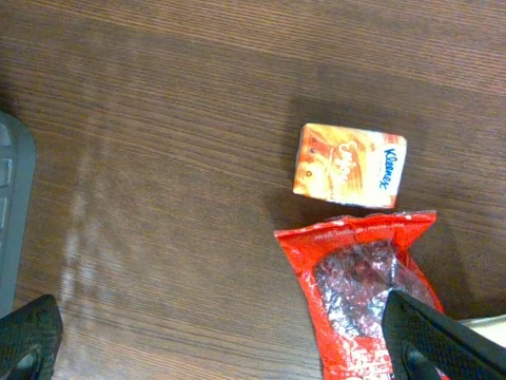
Operator: Taking x to grow rightward, would the offset dx = x_object - x_centre for the orange pack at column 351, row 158 be positive or negative?
Robot: positive
Operator: If this photo were printed across a two-page spread, which page would the orange pack be on, left or right?
Robot: right
